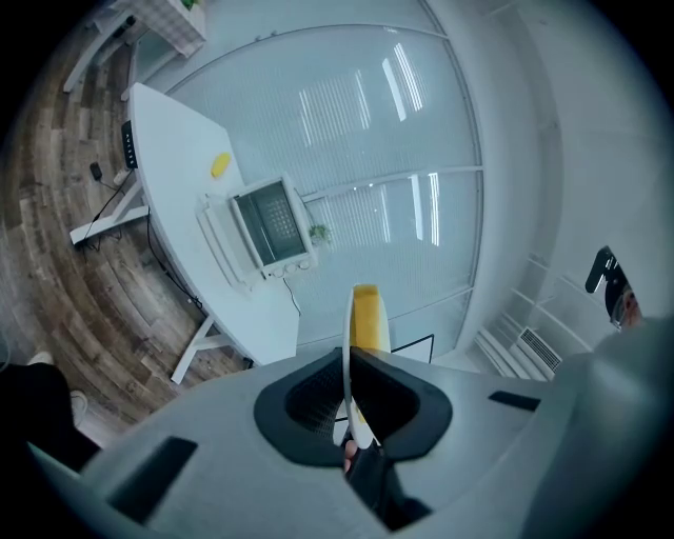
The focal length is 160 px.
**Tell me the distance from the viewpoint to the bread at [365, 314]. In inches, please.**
About 4.4 in.

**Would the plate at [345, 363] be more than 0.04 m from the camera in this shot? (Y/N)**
Y.

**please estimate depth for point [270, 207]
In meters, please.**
About 0.795 m.

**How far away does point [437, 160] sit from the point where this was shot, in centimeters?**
About 79.7 cm.

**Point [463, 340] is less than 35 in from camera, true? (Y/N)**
N.

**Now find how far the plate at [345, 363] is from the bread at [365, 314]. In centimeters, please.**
About 3.6 cm.

